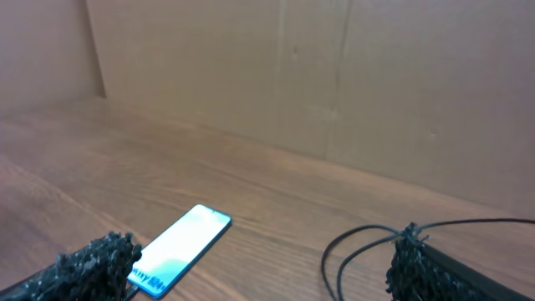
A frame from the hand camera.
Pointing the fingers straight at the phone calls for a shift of 5 inches left and 8 inches down.
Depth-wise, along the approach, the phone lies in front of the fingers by 8 inches.
